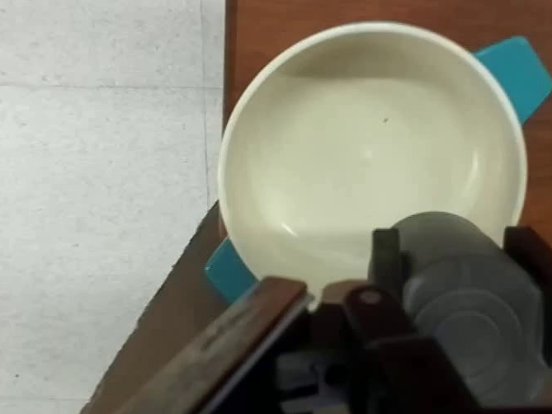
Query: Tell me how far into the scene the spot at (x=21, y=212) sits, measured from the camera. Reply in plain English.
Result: The depth is 111.6 cm.
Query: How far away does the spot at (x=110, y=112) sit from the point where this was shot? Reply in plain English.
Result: Close to 105.6 cm.
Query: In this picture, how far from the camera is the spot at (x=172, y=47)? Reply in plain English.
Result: Around 101.8 cm.
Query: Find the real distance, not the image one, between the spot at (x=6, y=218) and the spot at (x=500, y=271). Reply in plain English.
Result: Close to 111.5 cm.
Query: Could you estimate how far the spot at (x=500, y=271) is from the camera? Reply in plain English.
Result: I'd estimate 13.2 cm.
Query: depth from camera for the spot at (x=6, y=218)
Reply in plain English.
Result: Looks like 112.2 cm.
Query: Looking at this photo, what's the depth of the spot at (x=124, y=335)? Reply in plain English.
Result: 116.1 cm or so.
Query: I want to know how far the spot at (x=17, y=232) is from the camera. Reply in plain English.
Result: 112.7 cm, roughly.
